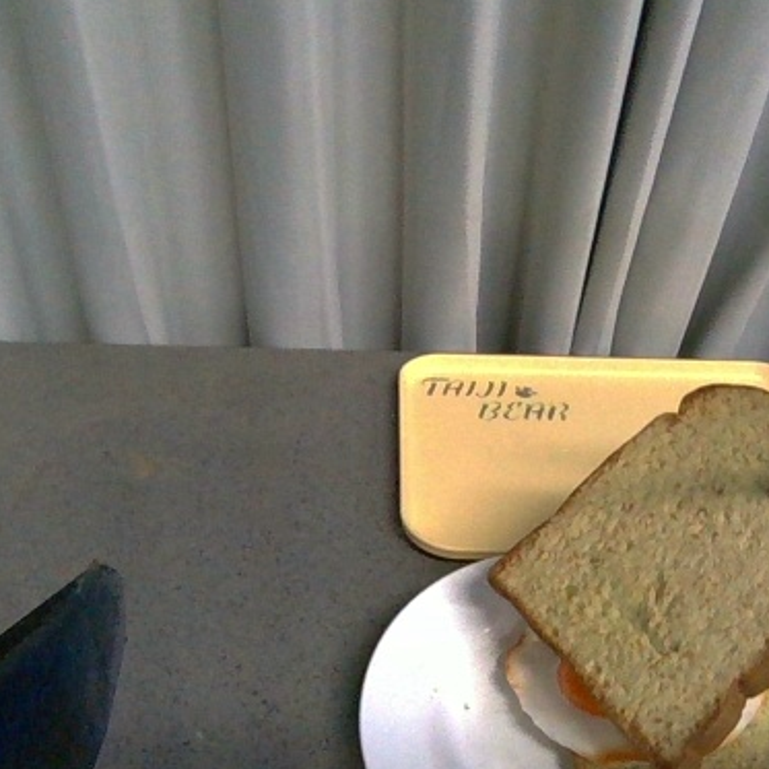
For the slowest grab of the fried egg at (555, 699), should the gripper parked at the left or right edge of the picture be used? Left
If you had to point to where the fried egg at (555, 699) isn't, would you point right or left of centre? Left
